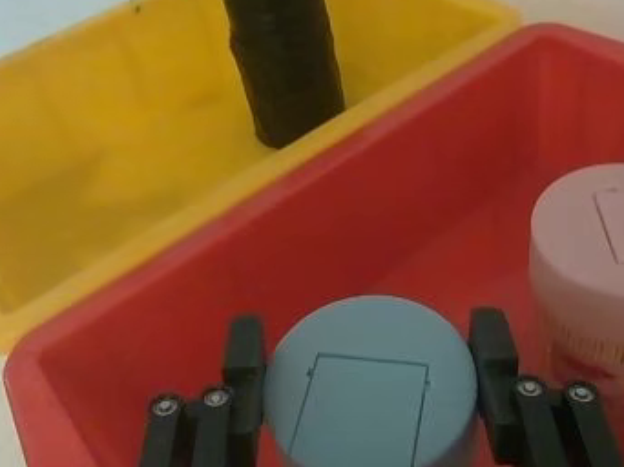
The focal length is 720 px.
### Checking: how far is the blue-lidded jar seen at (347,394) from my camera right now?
16.8 centimeters

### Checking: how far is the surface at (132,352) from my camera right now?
22.8 centimeters

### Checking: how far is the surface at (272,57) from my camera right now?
31.9 centimeters

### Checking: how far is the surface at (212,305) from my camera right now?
24.0 centimeters

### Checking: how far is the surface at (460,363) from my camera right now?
17.1 centimeters

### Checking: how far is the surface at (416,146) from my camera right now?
26.6 centimeters

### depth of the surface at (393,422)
16.7 centimeters

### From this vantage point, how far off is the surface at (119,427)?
23.4 centimeters

